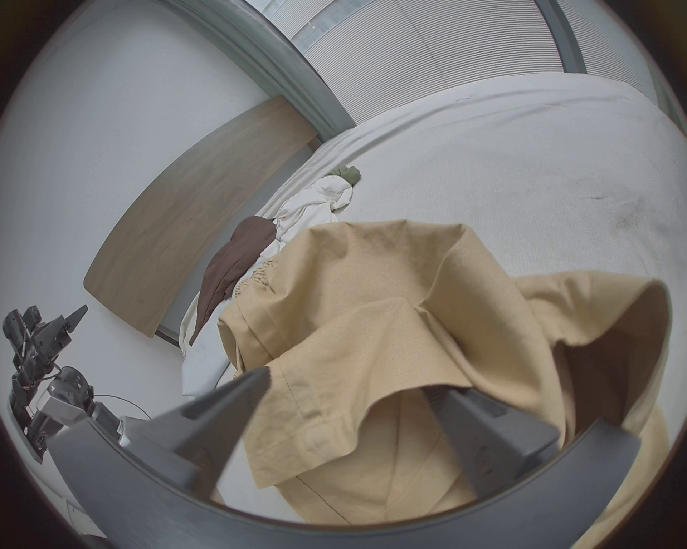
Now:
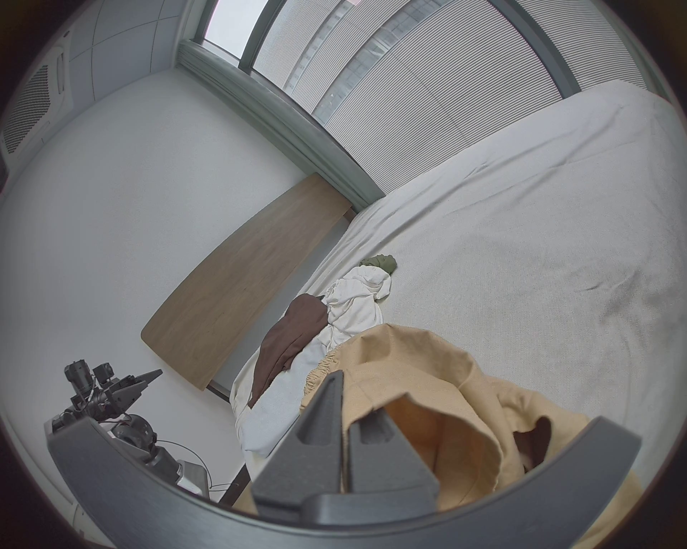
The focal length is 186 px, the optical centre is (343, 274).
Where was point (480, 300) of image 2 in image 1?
[462, 198]
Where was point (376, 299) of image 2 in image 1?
[333, 209]
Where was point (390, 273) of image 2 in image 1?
[352, 184]
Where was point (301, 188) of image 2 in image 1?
[262, 110]
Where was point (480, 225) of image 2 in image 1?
[462, 137]
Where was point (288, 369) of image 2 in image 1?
[229, 296]
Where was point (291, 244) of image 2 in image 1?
[245, 169]
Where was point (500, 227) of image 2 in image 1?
[485, 139]
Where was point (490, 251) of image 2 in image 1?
[473, 156]
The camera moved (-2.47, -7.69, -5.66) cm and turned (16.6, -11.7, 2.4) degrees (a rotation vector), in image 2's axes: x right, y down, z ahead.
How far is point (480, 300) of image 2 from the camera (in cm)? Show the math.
In image 1: (462, 198)
Lens distortion: too large to triangulate
Depth ≈ 22.2 cm
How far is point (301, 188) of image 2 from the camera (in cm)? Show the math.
In image 1: (262, 110)
Lens distortion: too large to triangulate
Depth ≈ 119.9 cm
